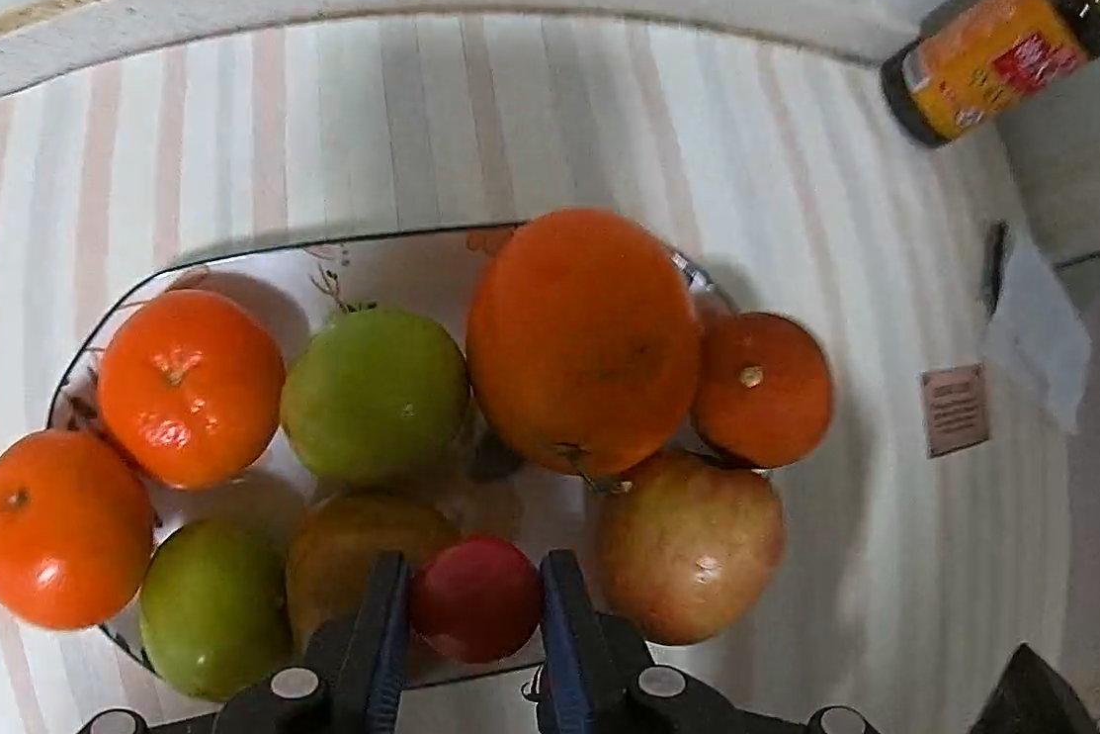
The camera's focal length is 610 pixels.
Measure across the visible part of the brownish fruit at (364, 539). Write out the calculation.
Physical size ≈ 4.9 cm
Edge pixels: (286, 592), (423, 499)
Size in the image = √((423 - 286)² + (592 - 499)²) = 166 px
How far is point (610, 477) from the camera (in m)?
0.188
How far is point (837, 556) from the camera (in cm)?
25.6
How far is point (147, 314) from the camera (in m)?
0.168
